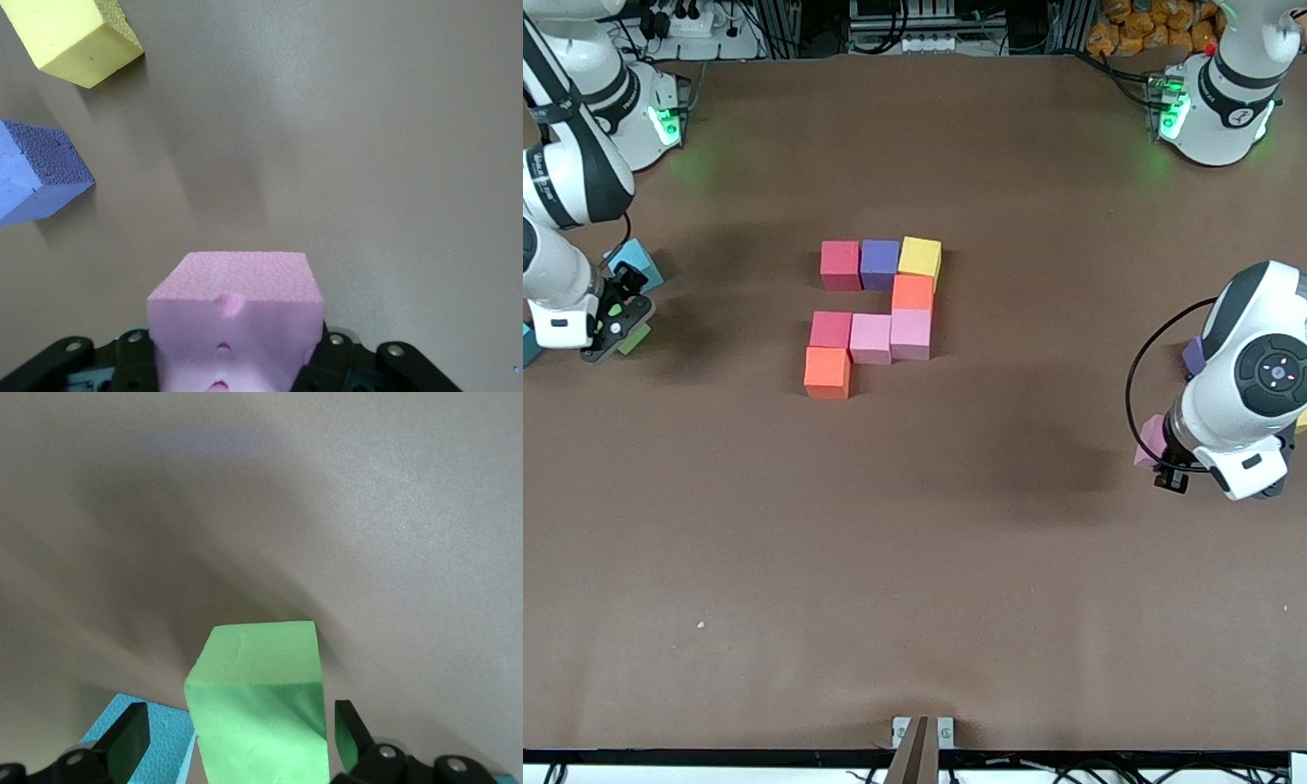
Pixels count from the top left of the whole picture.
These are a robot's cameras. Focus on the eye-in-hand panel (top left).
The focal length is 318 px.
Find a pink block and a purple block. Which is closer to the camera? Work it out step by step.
Pink block: pixel (235, 310), depth ≈ 9.9 cm
Purple block: pixel (37, 170), depth ≈ 23.7 cm
Compare the depths: 9.9 < 23.7
Closer to the camera: pink block
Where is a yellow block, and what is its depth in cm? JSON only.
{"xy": [78, 37], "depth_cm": 22.1}
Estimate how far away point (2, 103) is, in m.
0.295
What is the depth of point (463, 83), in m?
0.253
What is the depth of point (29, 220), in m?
0.279
